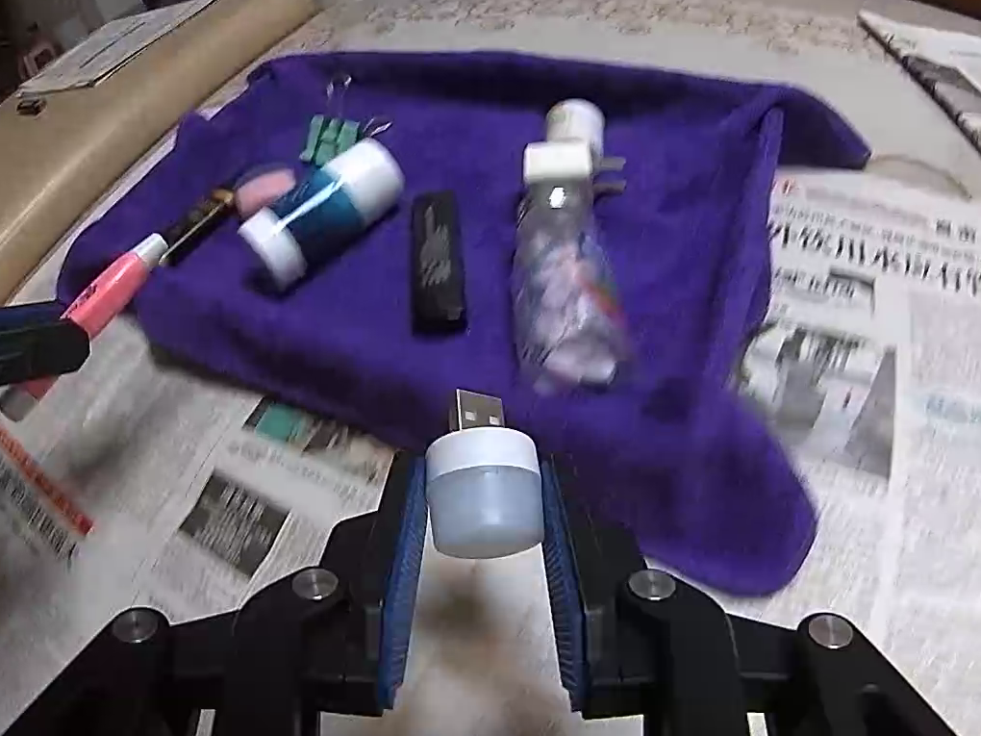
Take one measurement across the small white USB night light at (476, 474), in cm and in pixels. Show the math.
True size ≈ 2.3 cm
Edges: (425, 477), (541, 472)
Size in the image = √((541 - 425)² + (477 - 472)²) = 116 px
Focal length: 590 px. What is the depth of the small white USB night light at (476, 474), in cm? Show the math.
Depth = focal length × true size / size in the image = 590 × 2.3 / 116 = 11.7 cm
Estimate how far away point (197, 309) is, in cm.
22.5
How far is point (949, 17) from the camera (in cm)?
126.3
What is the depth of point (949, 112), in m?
0.284
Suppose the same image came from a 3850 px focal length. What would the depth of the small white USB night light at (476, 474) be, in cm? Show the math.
Depth = focal length × true size / size in the image = 3850 × 2.3 / 116 = 76.3 cm
